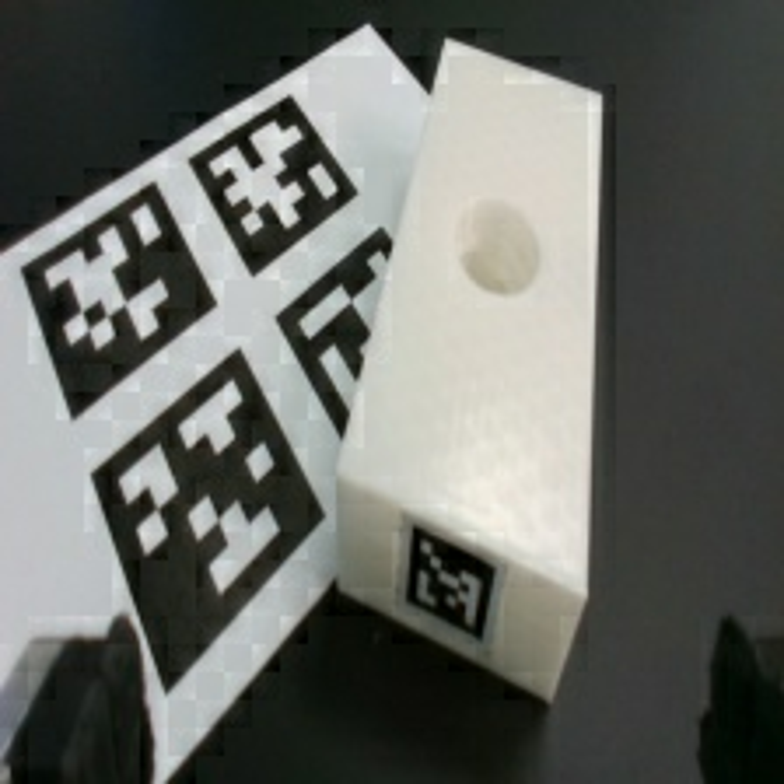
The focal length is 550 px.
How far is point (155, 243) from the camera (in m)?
0.199
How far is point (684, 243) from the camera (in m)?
0.221
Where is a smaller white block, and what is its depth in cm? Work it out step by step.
Position in the image: (484, 351)
Opposite edges: (365, 368), (593, 375)
Size in pixels = √((593 - 365)² + (375 - 368)²) = 228 px
True size ≈ 6.0 cm
Distance from the camera = focal length × true size / size in pixels = 550 × 6.0 / 228 = 14.5 cm
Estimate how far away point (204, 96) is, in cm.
23.8
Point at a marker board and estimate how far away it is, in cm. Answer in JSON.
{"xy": [176, 351], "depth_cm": 18.0}
